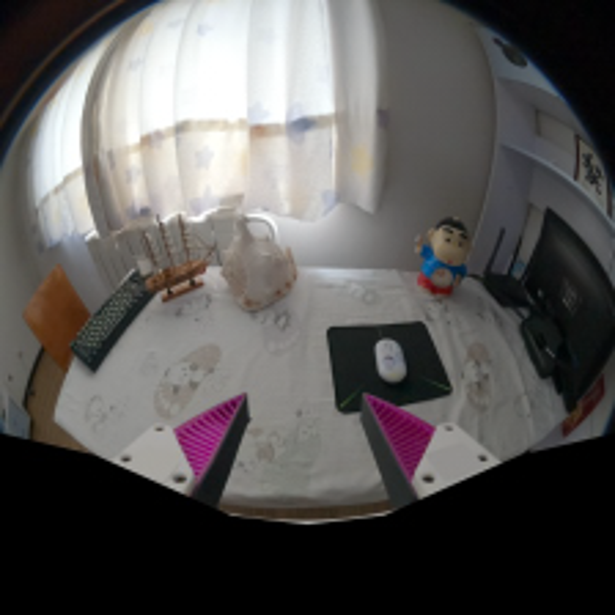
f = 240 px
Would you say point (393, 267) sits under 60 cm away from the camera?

No.

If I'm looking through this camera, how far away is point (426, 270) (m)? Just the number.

0.614

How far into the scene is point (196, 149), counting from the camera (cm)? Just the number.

57.8

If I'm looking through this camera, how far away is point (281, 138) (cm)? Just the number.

56.6

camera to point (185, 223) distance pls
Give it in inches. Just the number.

19.7

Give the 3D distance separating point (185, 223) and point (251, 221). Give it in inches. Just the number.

12.6

